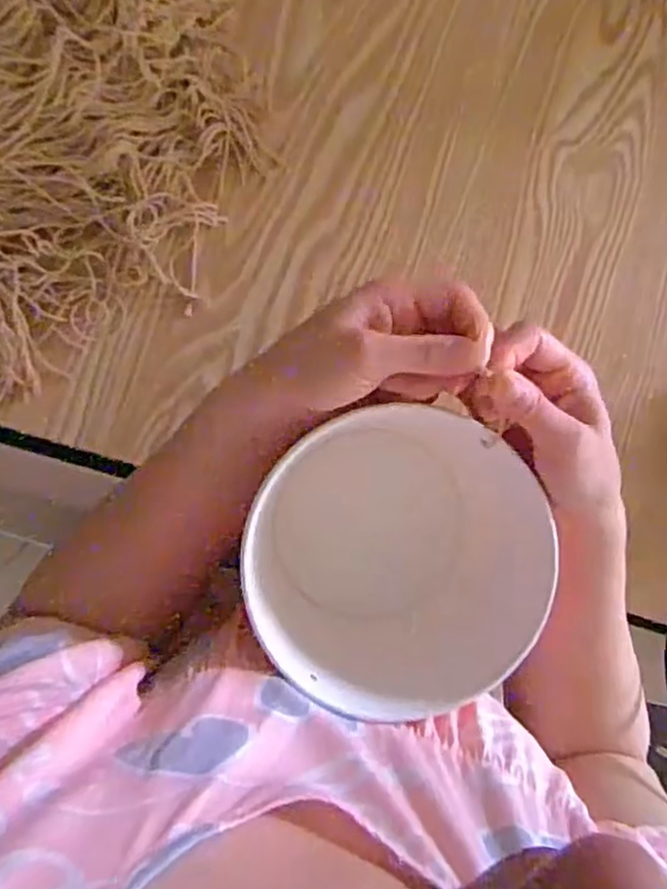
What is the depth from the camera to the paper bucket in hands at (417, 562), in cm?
44.1
